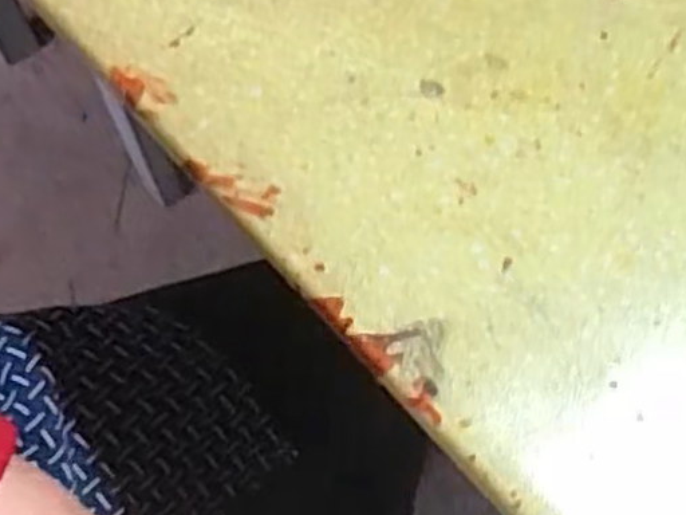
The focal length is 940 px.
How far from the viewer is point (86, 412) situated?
0.427 m

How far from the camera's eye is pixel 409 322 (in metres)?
0.242

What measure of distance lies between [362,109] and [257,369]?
213 millimetres

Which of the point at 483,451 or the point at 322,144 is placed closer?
the point at 483,451

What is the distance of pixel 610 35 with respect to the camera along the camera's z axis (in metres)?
0.281

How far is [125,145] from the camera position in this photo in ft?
3.438

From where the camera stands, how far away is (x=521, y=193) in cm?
25.9

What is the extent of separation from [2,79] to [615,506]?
1023 millimetres

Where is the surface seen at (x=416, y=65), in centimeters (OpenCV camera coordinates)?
(2.2, -5.7, 27.9)

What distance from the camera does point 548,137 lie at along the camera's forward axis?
266 mm

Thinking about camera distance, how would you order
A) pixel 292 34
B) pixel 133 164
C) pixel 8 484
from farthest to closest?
pixel 133 164, pixel 8 484, pixel 292 34

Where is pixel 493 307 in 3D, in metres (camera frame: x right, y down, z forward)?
(0.040, 0.013, 0.244)

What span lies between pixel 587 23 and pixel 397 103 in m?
0.065

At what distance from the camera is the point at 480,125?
270 millimetres

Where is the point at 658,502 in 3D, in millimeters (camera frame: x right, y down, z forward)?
(77, 59, 221)

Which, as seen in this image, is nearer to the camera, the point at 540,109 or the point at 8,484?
the point at 540,109

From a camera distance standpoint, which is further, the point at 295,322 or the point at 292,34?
the point at 295,322

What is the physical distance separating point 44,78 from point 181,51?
2.862 feet

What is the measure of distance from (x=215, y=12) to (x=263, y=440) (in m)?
0.229

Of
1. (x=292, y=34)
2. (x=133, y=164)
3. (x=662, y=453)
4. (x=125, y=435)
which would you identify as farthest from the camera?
(x=133, y=164)

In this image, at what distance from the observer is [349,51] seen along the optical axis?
28.1 cm

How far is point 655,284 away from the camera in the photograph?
245 mm

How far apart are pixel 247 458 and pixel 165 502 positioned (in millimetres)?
42
